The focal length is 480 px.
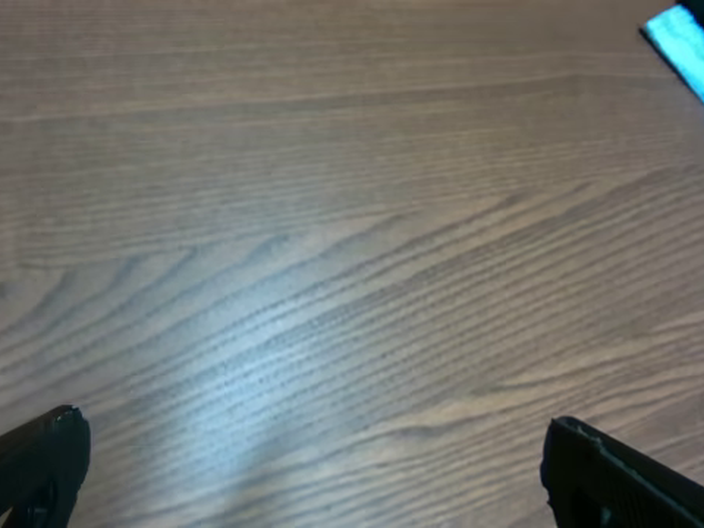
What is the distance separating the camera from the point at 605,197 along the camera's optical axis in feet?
1.285

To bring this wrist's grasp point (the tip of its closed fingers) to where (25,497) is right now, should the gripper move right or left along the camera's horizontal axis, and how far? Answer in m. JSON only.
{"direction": "left", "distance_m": 0.046}

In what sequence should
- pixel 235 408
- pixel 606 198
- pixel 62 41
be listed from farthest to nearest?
pixel 606 198 > pixel 62 41 > pixel 235 408

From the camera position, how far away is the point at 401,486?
0.257 m

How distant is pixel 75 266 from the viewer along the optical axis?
0.769ft

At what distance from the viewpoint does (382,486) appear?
254mm

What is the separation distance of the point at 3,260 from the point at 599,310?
1.219ft

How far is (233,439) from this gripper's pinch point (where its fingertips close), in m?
0.159

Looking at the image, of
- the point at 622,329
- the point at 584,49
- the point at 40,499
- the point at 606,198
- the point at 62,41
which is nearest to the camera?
the point at 40,499

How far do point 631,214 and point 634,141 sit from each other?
0.078 meters

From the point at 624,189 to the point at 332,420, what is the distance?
1.020 feet

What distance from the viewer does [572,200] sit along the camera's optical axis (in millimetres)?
378

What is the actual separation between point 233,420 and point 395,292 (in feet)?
0.396

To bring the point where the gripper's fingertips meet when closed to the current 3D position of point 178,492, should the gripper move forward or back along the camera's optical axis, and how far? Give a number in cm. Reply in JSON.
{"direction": "forward", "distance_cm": 12.3}

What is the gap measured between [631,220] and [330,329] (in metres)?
0.273

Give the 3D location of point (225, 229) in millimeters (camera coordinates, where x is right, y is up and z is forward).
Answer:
(-73, 20, 270)

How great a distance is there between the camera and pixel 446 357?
11.55 inches

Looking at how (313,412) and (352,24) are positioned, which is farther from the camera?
(352,24)

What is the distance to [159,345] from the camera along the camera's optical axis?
237 mm

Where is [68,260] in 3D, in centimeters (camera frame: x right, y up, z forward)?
(-14.6, 0.2, 23.4)

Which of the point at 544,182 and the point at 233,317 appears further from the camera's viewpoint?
the point at 544,182

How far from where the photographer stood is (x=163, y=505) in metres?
0.215

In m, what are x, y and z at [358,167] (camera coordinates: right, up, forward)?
(0.004, 0.063, 0.317)

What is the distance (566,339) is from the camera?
1.084 ft

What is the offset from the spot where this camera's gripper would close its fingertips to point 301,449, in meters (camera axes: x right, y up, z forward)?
(-0.019, -0.062, 0.150)

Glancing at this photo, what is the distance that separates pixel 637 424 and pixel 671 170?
9.21 inches

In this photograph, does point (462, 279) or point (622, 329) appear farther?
point (622, 329)
